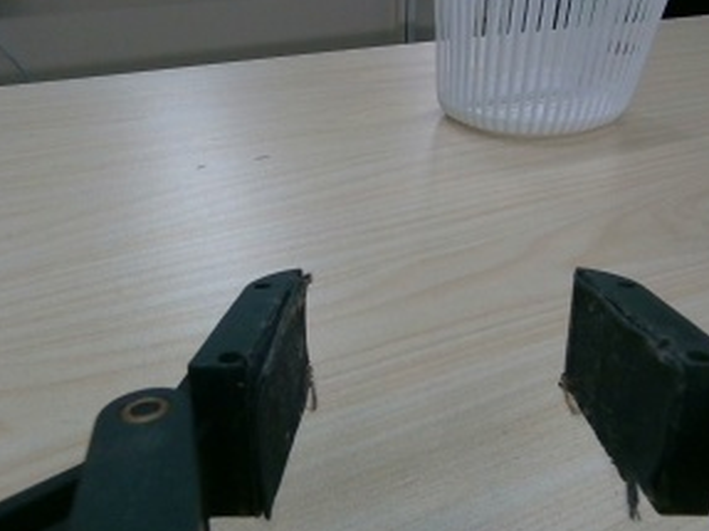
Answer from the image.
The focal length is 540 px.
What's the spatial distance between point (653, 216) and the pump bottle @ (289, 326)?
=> not found
Can you estimate how far point (218, 87) is from point (149, 8)?
=> 124.1cm
If I'm looking through this camera, how far away is the basket?
=> 27.7cm
